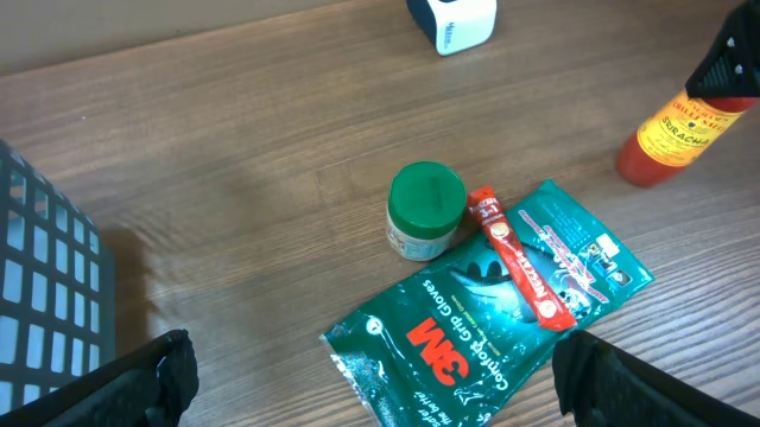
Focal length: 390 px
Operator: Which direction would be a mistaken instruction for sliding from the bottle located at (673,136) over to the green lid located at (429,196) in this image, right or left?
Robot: Right
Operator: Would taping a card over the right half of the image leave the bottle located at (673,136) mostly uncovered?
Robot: No
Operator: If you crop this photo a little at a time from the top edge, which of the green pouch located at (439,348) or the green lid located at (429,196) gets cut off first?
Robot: The green lid
